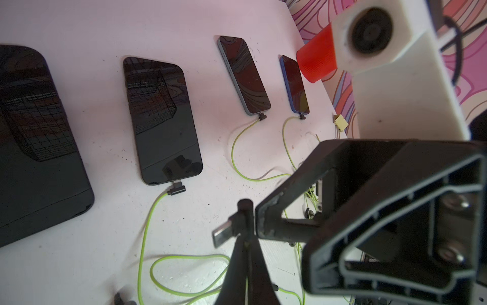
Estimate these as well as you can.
Operator: Relative to the gripper, how far over to the left or right is the phone at (x=232, y=46) in metres?
Robot: 0.023 m to the left
Operator: i need the depth for the phone at (x=232, y=46)
In metres, please.
Robot: 0.326 m
Operator: For the next grasp on the black smartphone at (x=164, y=130), shift left or shift right?
Robot: Left
Operator: how far in front of the tool tip is the black smartphone at (x=164, y=130), along the approach
In metres, please.
Robot: 0.135 m
